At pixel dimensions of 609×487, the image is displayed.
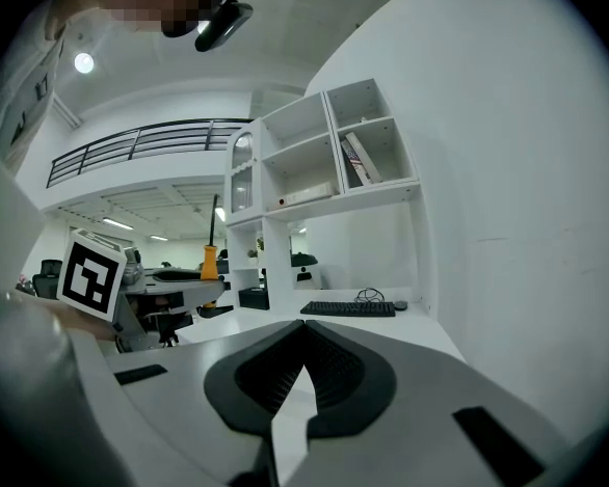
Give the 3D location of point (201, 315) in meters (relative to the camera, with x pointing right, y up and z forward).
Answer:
(-0.843, -0.584, 1.096)

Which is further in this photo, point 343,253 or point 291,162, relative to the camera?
point 343,253

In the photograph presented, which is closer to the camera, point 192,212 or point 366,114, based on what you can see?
point 366,114

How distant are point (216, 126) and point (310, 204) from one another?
257.8 centimetres

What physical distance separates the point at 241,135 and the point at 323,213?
699 mm

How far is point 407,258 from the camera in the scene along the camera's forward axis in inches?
31.11

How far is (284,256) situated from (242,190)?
16.64 inches

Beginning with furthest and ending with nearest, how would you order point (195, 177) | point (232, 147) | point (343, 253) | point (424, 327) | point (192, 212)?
point (192, 212) > point (195, 177) > point (343, 253) > point (232, 147) > point (424, 327)

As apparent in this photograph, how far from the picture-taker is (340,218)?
128.4cm

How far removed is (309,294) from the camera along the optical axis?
879 mm

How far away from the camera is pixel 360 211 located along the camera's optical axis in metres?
1.08

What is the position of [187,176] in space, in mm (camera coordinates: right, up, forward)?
(-1465, 833, 1621)

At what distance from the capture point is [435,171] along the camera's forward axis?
1.793 ft

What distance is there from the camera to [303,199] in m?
0.63

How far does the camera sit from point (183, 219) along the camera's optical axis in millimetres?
3220

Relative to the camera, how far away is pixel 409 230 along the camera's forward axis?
763 millimetres

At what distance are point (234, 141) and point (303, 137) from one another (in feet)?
1.43

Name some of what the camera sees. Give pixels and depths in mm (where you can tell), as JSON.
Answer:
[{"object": "black keyboard", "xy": [351, 308], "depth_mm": 651}, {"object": "white wall", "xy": [518, 180]}]
